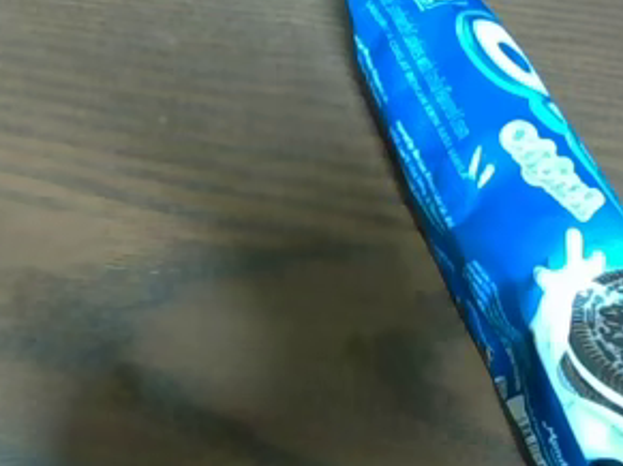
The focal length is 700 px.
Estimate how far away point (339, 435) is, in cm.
18.9
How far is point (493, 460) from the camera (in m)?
0.188
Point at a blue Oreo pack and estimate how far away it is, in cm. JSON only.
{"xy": [549, 272], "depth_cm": 16.7}
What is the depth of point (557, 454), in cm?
16.7
